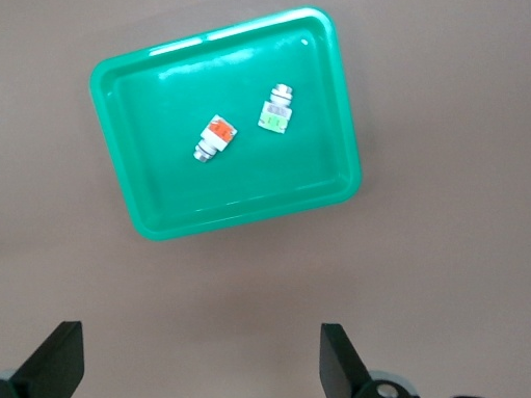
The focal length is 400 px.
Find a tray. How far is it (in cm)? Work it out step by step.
Position in the image: (162, 113)
Endpoints: (109, 152), (348, 99)
Apparent span = √((348 − 109)² + (152 − 99)²) = 245 px
Real span ≈ 33.4 cm
Distance from the camera = focal length × real span ÷ apparent span = 400 × 33.4 ÷ 245 = 54.5 cm
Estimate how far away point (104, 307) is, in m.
0.654
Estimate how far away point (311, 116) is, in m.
0.561
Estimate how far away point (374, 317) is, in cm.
62.9
